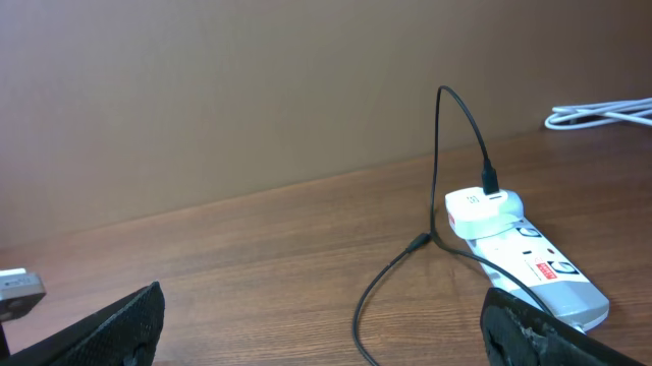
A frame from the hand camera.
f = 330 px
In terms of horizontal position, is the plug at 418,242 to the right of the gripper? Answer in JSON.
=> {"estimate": true}
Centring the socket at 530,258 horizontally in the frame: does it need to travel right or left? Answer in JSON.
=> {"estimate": "left"}
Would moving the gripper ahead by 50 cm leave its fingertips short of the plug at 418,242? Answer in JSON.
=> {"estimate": false}
